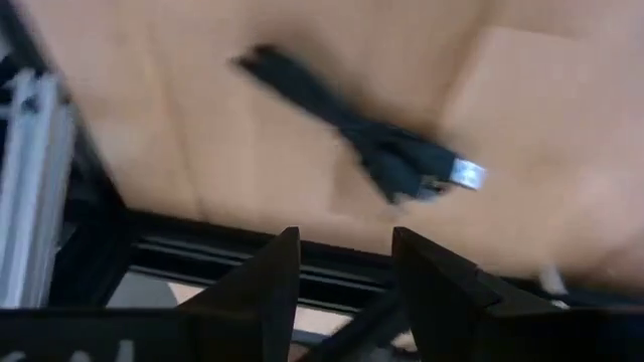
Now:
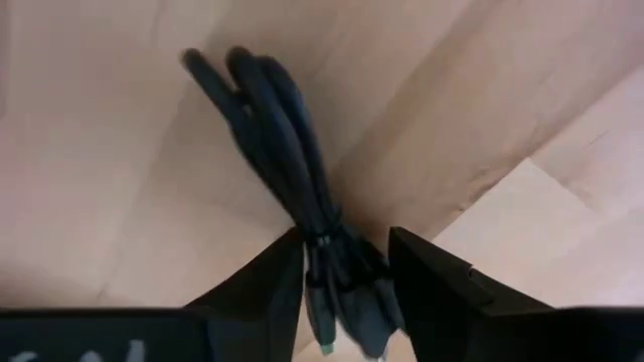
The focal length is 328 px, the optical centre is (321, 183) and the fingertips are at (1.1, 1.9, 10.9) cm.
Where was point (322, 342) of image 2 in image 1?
[389, 198]
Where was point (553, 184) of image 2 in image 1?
[531, 35]
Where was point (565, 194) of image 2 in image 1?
[547, 39]
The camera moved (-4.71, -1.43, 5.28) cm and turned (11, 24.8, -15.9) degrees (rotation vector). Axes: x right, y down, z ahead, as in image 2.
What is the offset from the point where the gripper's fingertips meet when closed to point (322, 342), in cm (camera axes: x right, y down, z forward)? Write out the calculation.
Same point in image 1: (389, 198)
Lens distortion: small
Corrected for the turn = (389, 198) rotated by (-11, -24.8, 15.9) degrees = (230, 262)
Shift in x = 230 - 322 = -92 px
Pixels from centre = 230 - 321 = -91 px
Depth = (focal length * move right - pixels from centre * move ahead) / shift = (328 * (-4.71) - (-91) * 5.28) / (-92) = (-1544.88 - (-480.48)) / (-92) = -1064.4 / (-92) = 11.6 cm
Right of the camera = (x - centre x) * depth / focal length = (322 - 321) * 11.6 / 328 = 0.0 cm
Down from the camera = (y - centre y) * depth / focal length = (342 - 183) * 11.6 / 328 = 5.6 cm
Offset = (right, down, depth) - fingertips = (0.0, 5.6, 11.6) - (1.1, 1.9, 10.9) = (-1.1, 3.7, 0.7) cm
Is that point where the fingertips would close? no
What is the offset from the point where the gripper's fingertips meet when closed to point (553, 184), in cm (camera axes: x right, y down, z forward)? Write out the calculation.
Same point in image 1: (531, 35)
Lens distortion: small
Corrected for the turn = (531, 35) rotated by (-11, -24.8, 15.9) degrees = (379, 155)
Shift in x = 379 - 553 = -174 px
Pixels from centre = 379 - 321 = 58 px
Depth = (focal length * move right - pixels from centre * move ahead) / shift = (328 * (-4.71) - 58 * 5.28) / (-174) = (-1544.88 - 306.24) / (-174) = -1851.12 / (-174) = 10.6 cm
Right of the camera = (x - centre x) * depth / focal length = (553 - 321) * 10.6 / 328 = 7.5 cm
Down from the camera = (y - centre y) * depth / focal length = (184 - 183) * 10.6 / 328 = 0.0 cm
Offset = (right, down, depth) - fingertips = (7.5, 0.0, 10.6) - (1.1, 1.9, 10.9) = (6.4, -1.9, -0.3) cm
Is that point where the fingertips would close? no
